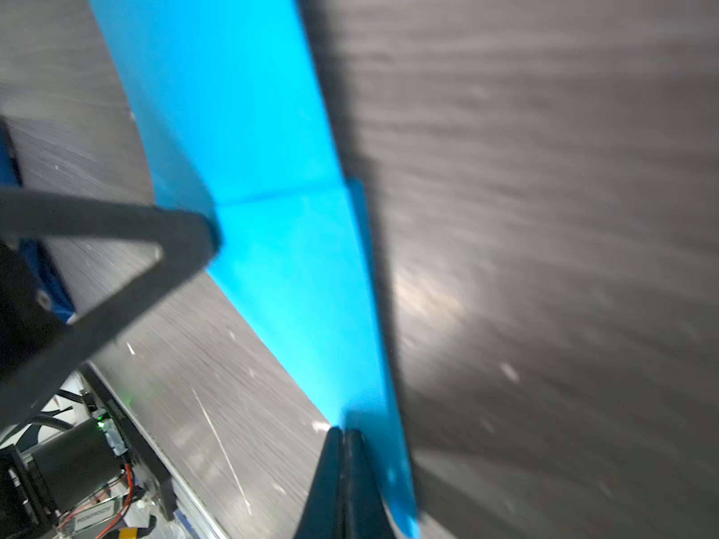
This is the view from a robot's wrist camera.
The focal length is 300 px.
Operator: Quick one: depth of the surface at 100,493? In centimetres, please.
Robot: Close to 29.1 centimetres.
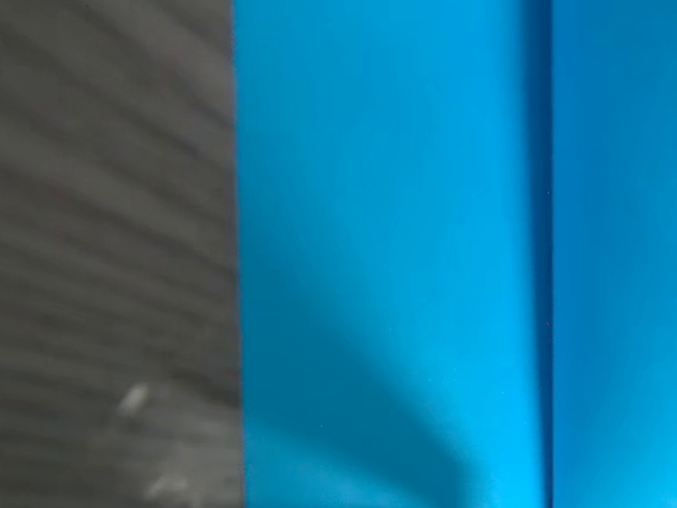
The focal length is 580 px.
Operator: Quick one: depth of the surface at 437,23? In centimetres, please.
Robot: Close to 6.9 centimetres.
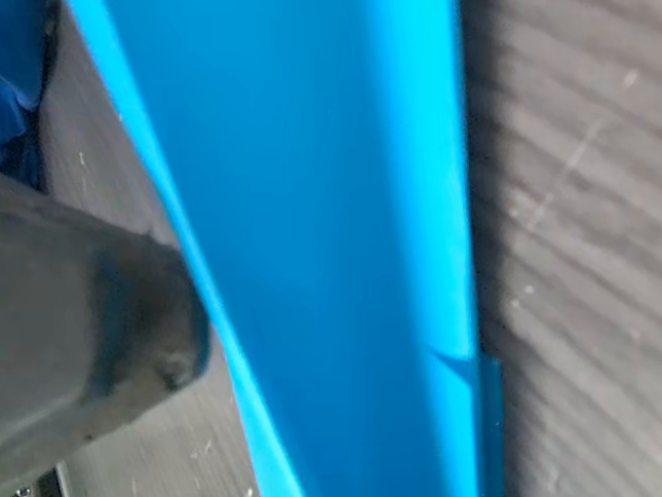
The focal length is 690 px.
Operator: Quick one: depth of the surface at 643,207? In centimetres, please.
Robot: Close to 5.8 centimetres.
